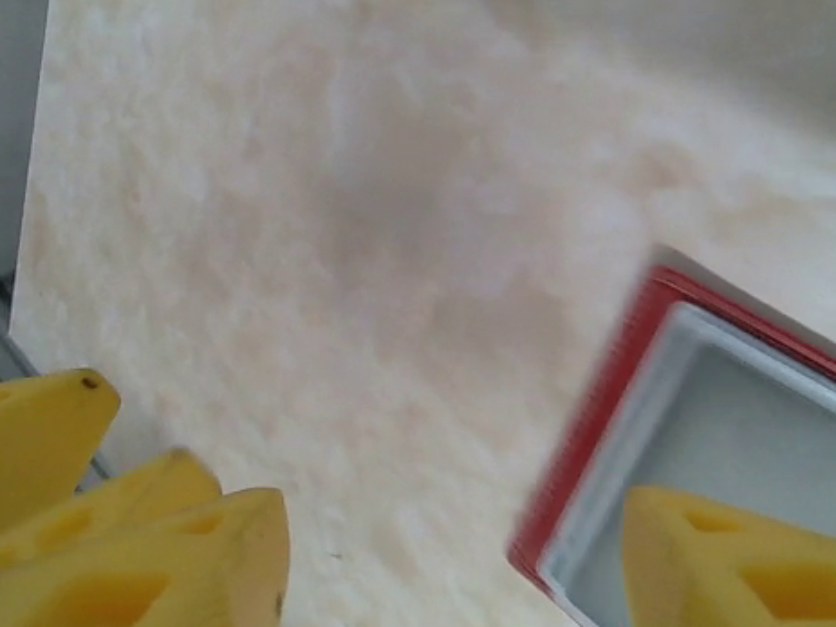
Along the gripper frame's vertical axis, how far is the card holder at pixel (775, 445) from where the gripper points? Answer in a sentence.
Move the gripper 4.4 cm down.
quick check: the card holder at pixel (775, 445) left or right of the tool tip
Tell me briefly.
Right, no doubt.
